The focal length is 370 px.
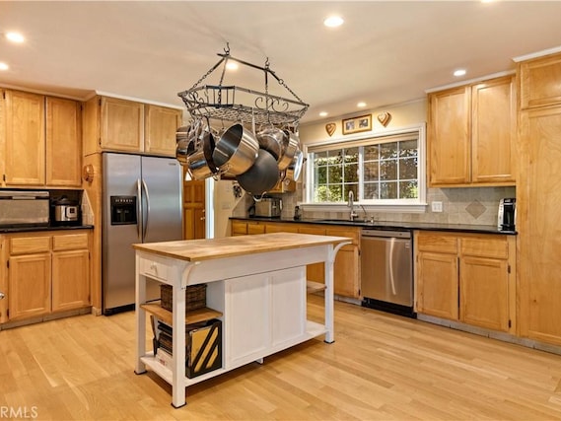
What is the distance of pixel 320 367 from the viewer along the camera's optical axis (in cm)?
264

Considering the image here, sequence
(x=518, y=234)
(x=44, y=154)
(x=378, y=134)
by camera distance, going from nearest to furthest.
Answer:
(x=518, y=234), (x=44, y=154), (x=378, y=134)

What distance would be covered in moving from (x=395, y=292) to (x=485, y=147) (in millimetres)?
1637

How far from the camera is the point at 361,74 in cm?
339

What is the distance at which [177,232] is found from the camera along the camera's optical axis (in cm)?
435

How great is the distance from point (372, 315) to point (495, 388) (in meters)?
1.55

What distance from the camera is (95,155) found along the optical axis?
389 cm

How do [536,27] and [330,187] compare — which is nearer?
[536,27]

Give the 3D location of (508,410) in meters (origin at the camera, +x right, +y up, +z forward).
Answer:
(1.27, -1.12, 2.10)

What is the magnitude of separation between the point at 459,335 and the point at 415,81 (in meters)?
2.38

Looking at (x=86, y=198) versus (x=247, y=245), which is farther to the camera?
(x=86, y=198)

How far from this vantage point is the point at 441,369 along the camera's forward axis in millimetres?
2621

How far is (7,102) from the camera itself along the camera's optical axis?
3585mm

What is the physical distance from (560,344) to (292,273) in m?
2.12

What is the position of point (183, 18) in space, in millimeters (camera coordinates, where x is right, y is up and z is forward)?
(-601, 1196, 2311)

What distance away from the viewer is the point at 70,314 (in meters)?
3.86

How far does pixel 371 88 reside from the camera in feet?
12.5

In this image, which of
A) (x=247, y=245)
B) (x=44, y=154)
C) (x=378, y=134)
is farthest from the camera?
(x=378, y=134)

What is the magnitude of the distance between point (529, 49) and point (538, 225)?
4.42 ft

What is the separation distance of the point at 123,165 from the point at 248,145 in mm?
2162

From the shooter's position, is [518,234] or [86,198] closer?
[518,234]

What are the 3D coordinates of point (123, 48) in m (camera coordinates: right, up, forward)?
(-1.17, 1.20, 2.76)

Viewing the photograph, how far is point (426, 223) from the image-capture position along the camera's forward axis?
13.7 feet
